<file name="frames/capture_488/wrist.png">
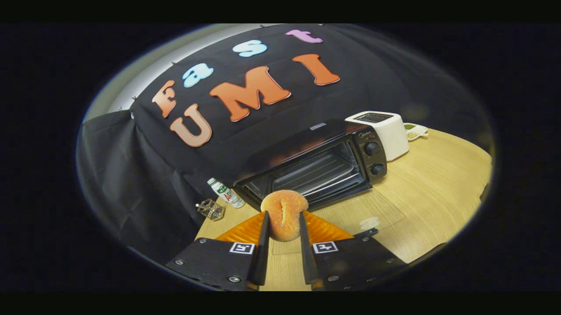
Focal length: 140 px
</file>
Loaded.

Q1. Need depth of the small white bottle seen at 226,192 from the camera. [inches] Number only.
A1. 21.5

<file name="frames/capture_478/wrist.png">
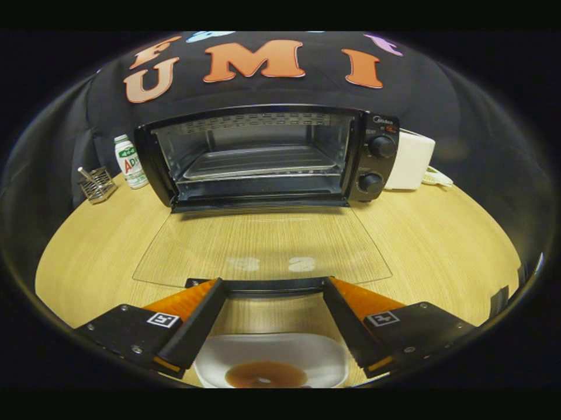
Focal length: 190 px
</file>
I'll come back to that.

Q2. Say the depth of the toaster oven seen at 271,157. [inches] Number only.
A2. 13.5

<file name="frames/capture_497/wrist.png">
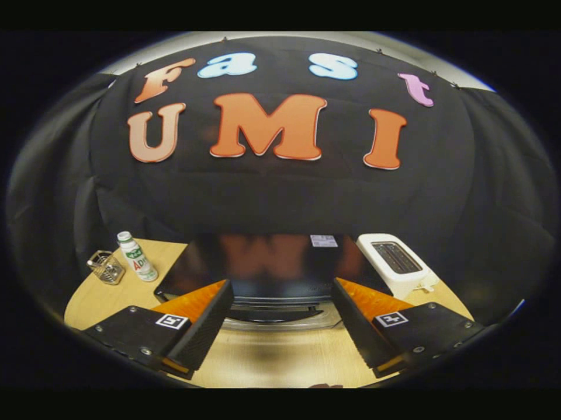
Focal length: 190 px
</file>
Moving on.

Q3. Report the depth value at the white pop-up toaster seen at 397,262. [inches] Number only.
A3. 14.7

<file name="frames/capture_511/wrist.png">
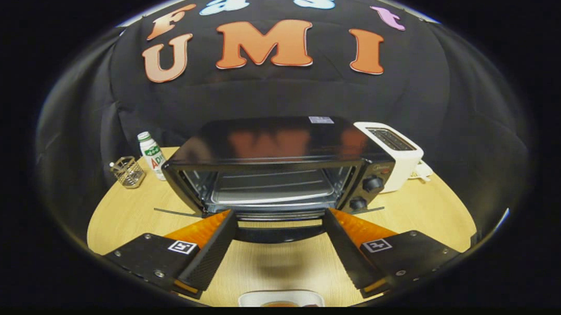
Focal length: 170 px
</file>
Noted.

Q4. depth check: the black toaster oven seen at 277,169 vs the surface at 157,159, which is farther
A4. surface at 157,159

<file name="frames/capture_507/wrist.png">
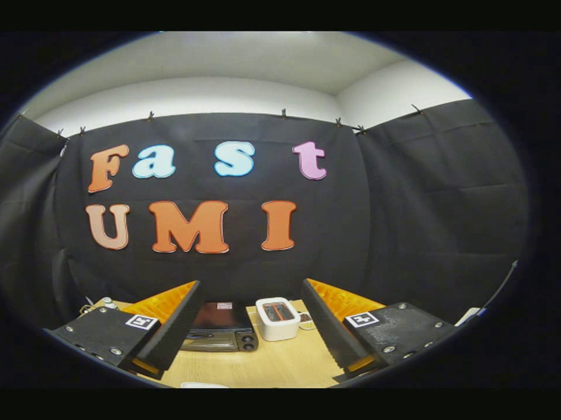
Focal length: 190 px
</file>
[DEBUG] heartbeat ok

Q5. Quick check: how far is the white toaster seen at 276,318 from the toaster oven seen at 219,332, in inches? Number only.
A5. 9.1

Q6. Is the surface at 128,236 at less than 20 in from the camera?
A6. no

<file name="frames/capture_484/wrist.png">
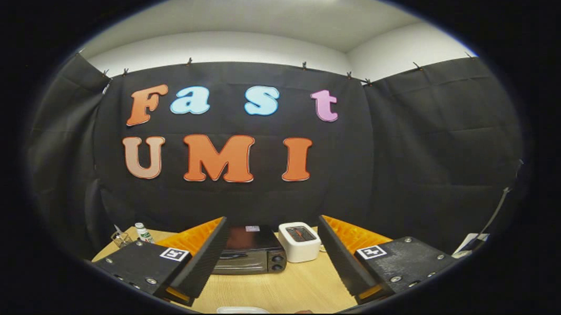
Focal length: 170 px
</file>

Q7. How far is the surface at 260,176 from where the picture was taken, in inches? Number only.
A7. 36.2

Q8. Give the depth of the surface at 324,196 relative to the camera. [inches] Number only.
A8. 40.4

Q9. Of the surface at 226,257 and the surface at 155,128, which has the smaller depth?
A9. surface at 226,257

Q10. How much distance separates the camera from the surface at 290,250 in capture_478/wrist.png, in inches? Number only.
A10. 9.4

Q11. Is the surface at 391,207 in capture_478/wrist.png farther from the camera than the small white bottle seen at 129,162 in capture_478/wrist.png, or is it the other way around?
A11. small white bottle seen at 129,162 in capture_478/wrist.png

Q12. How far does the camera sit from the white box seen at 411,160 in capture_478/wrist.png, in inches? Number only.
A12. 12.3

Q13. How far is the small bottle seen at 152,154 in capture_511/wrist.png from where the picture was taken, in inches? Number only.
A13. 15.4

